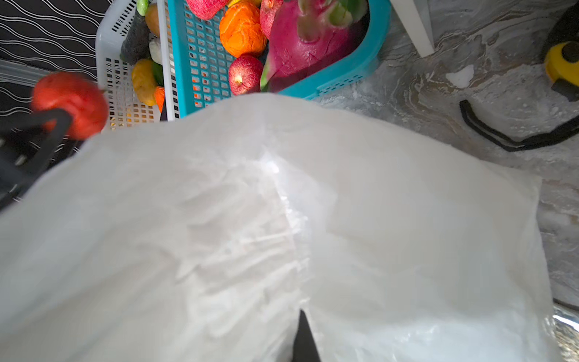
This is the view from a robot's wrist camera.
Camera distance of the spot at column 103, row 54? Tell me briefly.

51.0 cm, roughly.

Given the spot at column 146, row 95 and the spot at column 31, row 61, return the one farther from the camera. Tell me briefly.

The spot at column 31, row 61.

What's the distance to the spot at column 425, row 55 from the camera position? Answer in a sentence.

That's 23.8 cm.

Guess how far the spot at column 511, row 78 is from the lens. Tell me briefly.

Somewhere near 20.5 cm.

Give me the depth of the spot at column 565, row 301. Answer in a sentence.

It's about 18.8 cm away.

Work out how far the spot at column 31, row 61 is from the spot at column 103, row 54. Tell me briefly.

Roughly 28.8 cm.

